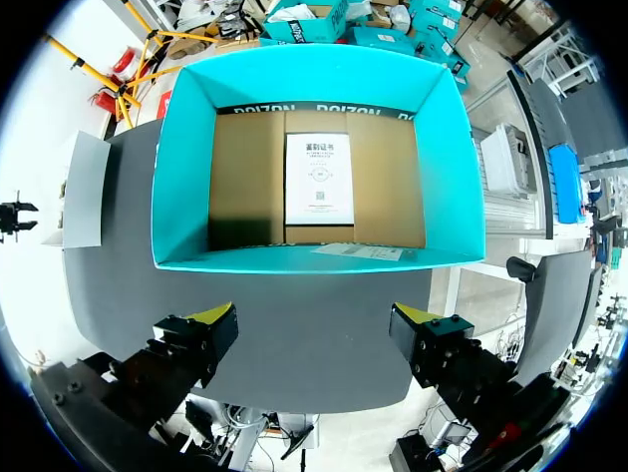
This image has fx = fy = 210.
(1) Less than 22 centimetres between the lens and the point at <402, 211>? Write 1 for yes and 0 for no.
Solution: 0
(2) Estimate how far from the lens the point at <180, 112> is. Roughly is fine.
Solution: About 22 centimetres
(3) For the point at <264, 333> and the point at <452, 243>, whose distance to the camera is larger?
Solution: The point at <264, 333>
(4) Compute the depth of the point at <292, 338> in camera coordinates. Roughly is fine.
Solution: About 35 centimetres
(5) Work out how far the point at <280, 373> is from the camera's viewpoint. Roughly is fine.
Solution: About 35 centimetres
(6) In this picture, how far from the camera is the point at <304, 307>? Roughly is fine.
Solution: About 35 centimetres
